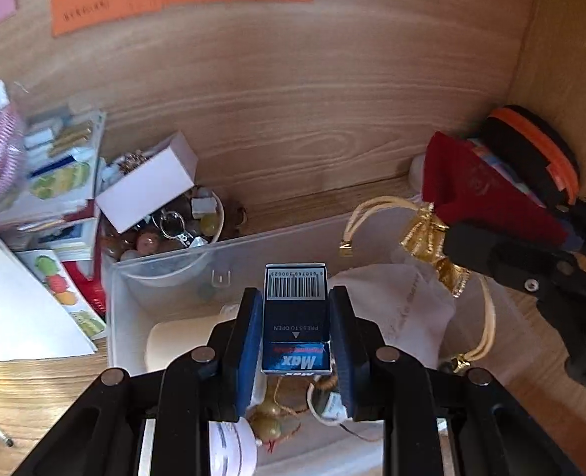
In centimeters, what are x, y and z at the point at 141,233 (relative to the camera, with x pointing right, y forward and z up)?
(-11.6, 21.4, 0.3)

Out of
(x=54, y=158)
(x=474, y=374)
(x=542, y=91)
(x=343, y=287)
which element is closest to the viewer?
(x=474, y=374)

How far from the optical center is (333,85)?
261 mm

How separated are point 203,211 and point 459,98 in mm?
334

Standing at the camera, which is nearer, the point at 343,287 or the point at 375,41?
the point at 343,287

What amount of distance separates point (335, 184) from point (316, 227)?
6.03 inches

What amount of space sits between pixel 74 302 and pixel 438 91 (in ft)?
1.36

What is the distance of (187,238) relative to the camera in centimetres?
22.2

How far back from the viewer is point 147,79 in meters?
0.20

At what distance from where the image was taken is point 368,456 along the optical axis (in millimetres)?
172

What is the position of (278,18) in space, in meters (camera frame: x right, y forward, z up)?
(-0.012, 0.198, 0.174)

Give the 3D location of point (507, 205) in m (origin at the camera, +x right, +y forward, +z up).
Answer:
(0.080, 0.093, 0.011)

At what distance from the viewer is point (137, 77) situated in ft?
0.64

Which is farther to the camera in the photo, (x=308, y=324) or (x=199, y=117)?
(x=199, y=117)

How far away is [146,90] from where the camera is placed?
204mm

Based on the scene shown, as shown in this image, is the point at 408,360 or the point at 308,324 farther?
the point at 308,324

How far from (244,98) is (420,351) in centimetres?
23.9

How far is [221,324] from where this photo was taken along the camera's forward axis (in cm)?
9.7

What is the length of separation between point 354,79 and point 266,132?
101mm

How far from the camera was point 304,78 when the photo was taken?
9.74 inches

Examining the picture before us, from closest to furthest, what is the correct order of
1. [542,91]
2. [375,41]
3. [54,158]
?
[54,158]
[375,41]
[542,91]

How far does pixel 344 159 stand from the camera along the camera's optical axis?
33.4 centimetres

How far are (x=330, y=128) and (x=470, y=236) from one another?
23.0 cm
